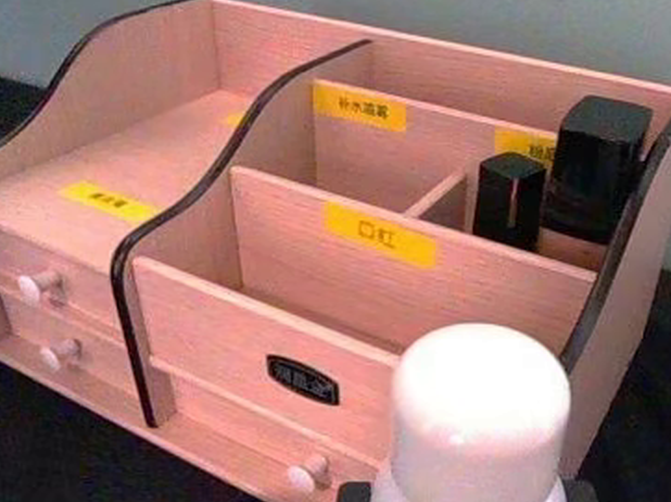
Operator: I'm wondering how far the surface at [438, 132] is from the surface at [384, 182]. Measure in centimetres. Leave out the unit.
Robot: 4.1
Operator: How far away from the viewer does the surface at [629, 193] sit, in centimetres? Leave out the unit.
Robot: 24.3
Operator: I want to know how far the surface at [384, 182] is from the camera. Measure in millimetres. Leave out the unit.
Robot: 346
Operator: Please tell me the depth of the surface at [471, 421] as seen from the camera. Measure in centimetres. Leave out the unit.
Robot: 12.3
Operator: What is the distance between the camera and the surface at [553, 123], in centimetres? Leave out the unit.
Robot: 33.7
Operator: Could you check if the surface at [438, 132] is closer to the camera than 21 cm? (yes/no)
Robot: No
